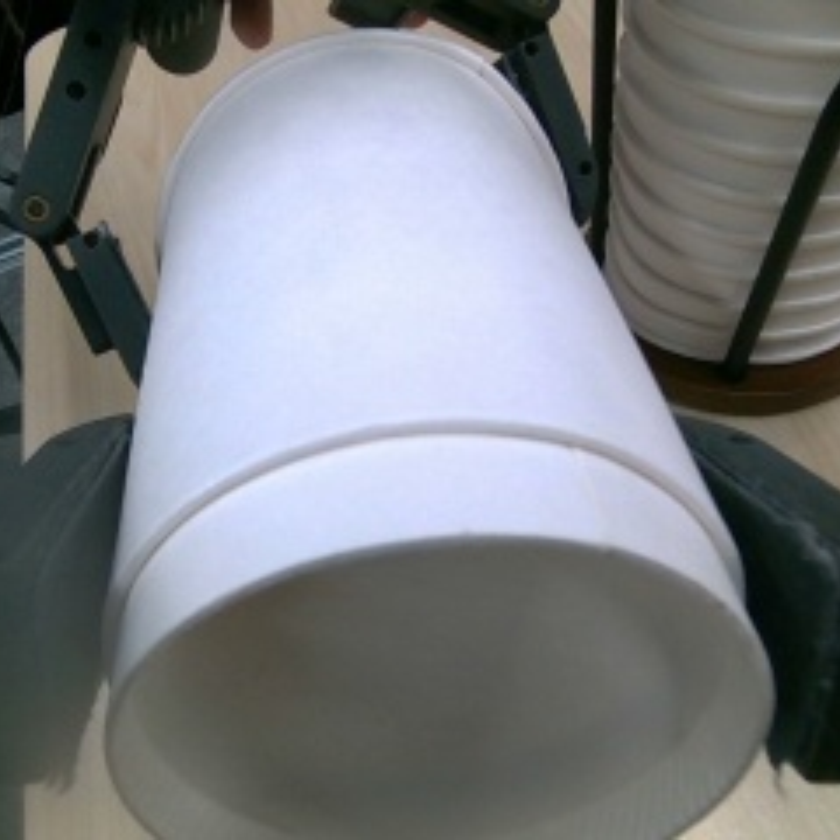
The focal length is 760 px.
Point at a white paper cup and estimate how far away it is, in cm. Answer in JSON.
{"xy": [435, 645], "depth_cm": 7.3}
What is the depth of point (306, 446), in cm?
6.1
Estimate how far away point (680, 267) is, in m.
0.222
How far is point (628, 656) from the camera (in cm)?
7.3
